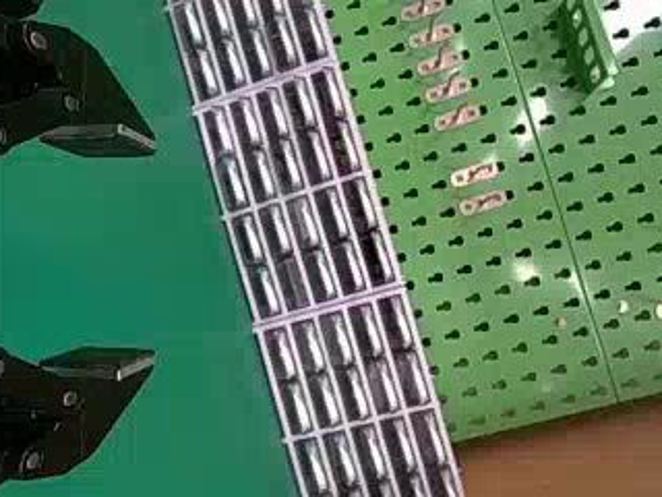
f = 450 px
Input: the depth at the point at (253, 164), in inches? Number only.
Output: 25.4
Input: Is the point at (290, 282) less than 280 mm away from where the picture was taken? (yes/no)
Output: no
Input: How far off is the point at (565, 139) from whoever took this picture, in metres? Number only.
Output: 0.720
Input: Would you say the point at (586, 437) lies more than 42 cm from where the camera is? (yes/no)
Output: yes
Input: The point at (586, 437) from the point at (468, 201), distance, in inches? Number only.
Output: 16.2
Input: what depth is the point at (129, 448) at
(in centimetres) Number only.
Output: 39.3
